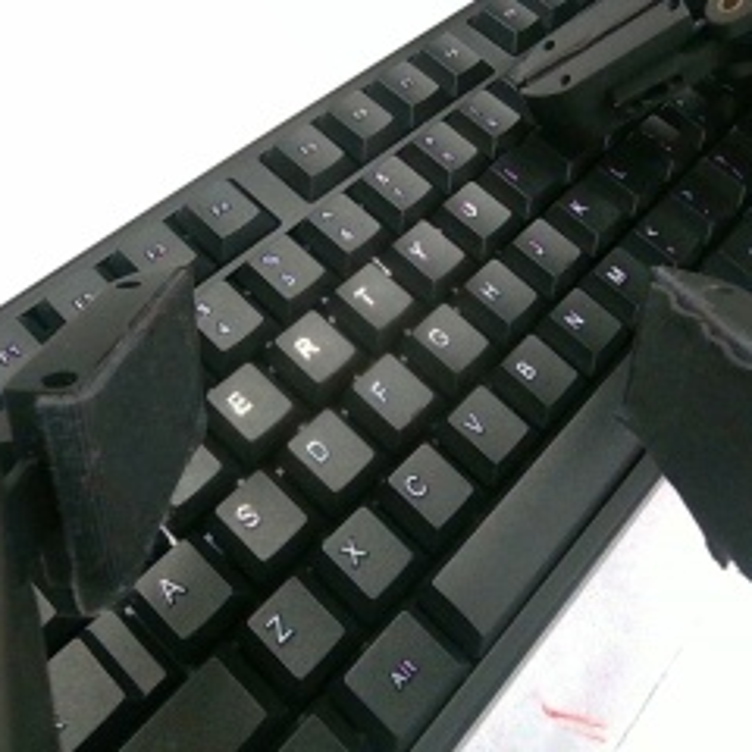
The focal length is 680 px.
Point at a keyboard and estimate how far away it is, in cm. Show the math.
Pixel: (421, 249)
Opposite edges: (229, 159), (538, 630)
Size in pixels = sqrt((538 - 229)^2 + (630 - 159)^2) = 563 px
Physical size ≈ 12.9 cm
Distance from the camera = focal length * physical size / size in pixels = 680 * 12.9 / 563 = 15.6 cm
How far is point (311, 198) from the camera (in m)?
0.167
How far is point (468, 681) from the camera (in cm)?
12.6
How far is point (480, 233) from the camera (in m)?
0.165
